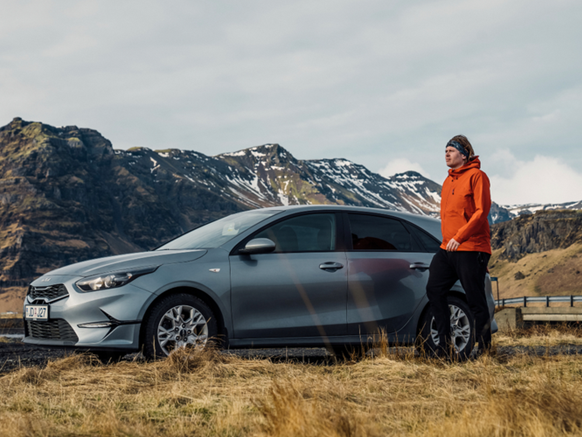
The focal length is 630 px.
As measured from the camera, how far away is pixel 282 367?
518 cm

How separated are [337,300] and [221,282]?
1.17 m

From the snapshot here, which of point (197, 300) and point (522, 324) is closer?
point (197, 300)

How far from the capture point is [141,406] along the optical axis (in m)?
3.69

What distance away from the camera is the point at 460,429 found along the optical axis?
2.66 meters

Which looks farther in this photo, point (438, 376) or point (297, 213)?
point (297, 213)

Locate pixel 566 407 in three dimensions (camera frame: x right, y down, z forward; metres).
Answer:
(1.30, 0.89, 2.99)

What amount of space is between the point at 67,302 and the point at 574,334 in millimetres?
10849

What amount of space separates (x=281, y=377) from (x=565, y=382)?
192 centimetres

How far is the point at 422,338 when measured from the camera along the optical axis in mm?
6346

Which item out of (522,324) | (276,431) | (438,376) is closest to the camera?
(276,431)

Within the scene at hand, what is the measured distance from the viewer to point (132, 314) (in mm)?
5308

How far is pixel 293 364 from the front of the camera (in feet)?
18.2

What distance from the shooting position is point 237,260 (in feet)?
18.9

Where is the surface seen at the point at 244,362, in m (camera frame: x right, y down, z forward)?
(-0.37, 1.16, 5.10)

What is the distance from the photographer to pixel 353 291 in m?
6.13

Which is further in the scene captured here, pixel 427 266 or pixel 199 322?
pixel 427 266

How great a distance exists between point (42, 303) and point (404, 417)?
3.73 metres

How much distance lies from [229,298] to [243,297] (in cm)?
13

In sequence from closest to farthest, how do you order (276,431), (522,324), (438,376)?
1. (276,431)
2. (438,376)
3. (522,324)

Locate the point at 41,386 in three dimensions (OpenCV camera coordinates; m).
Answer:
(-1.74, 1.17, 4.41)

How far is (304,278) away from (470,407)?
2786 mm

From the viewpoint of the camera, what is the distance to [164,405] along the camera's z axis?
12.2 feet
